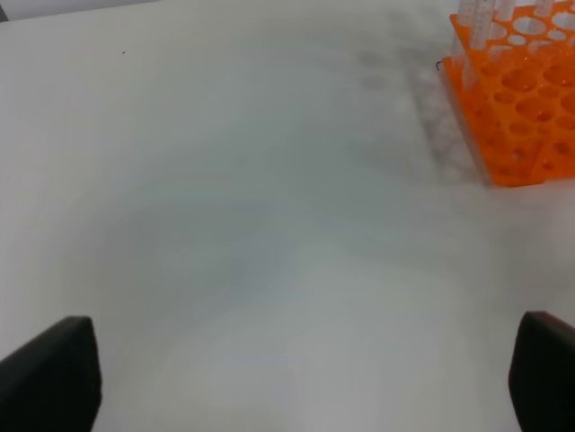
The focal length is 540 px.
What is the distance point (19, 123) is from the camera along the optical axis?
0.481 m

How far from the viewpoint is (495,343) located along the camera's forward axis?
344mm

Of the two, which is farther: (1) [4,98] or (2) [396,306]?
(1) [4,98]

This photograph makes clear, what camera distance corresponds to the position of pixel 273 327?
35.2 centimetres

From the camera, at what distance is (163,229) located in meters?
0.405

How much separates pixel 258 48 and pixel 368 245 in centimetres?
26.3

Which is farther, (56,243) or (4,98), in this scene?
(4,98)

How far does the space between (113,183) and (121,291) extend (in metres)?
0.104

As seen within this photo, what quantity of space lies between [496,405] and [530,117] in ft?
0.705

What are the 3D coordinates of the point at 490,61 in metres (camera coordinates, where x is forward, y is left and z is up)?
(0.436, -0.157, 0.125)

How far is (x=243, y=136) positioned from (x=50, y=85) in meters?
0.197

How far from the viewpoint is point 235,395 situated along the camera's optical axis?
0.324m

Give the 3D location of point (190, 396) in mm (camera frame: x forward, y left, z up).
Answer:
(325, 61, -104)

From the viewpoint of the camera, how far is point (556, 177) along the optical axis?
427mm

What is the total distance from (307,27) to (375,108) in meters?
0.143

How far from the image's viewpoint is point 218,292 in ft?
1.212

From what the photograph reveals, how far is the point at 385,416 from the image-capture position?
1.036ft

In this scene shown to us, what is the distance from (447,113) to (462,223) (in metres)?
0.124

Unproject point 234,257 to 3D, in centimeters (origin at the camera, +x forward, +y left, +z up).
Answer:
(38.8, 4.2, -2.7)

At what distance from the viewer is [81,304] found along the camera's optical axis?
365 millimetres

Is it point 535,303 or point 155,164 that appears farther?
point 155,164
